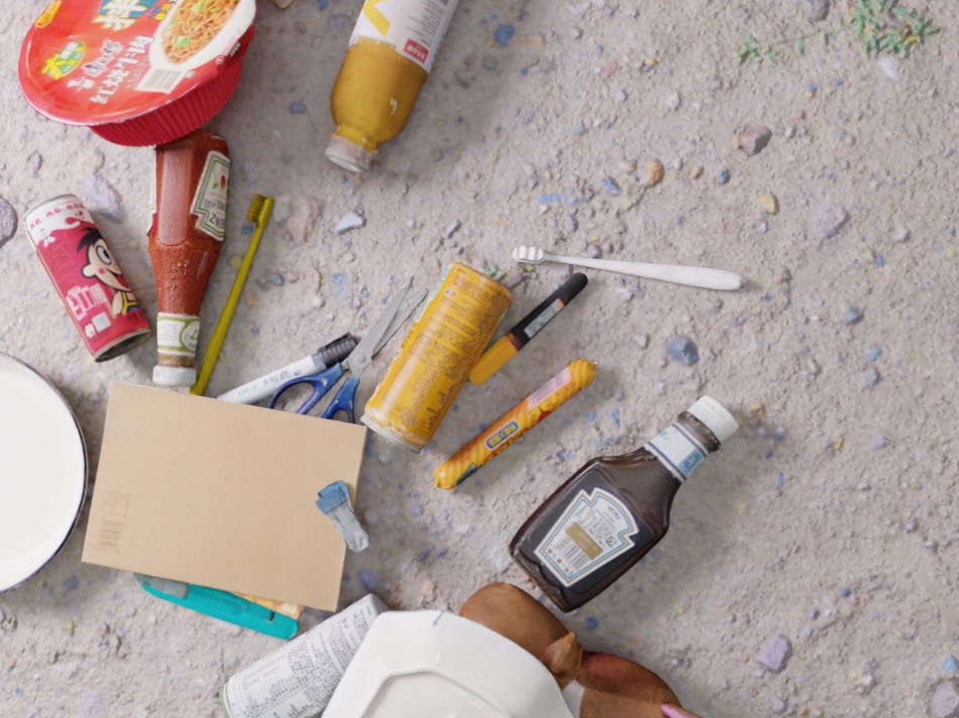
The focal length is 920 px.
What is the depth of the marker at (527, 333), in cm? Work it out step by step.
Edges: (469, 380), (586, 275)
Actual span across the view ≈ 12.5 cm
Apparent span = √((586 - 469)² + (380 - 275)²) = 157 px
Distance from the camera = focal length · actual span / apparent span = 920 · 12.5 / 157 = 73.2 cm
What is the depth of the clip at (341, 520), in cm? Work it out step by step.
Edges: (328, 484), (357, 553)
Actual span across the view ≈ 5.7 cm
Apparent span = √((357 - 328)² + (553 - 484)²) = 75 px
Distance from the camera = focal length · actual span / apparent span = 920 · 5.7 / 75 = 69.9 cm
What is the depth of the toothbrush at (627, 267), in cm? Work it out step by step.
Edges: (512, 251), (745, 283)
Actual span across the view ≈ 18.5 cm
Apparent span = √((745 - 512)² + (283 - 251)²) = 235 px
Distance from the camera = focal length · actual span / apparent span = 920 · 18.5 / 235 = 72.4 cm
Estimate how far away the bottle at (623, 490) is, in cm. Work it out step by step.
Edges: (533, 583), (729, 411)
Actual span across the view ≈ 20.1 cm
Apparent span = √((729 - 533)² + (583 - 411)²) = 261 px
Distance from the camera = focal length · actual span / apparent span = 920 · 20.1 / 261 = 70.9 cm
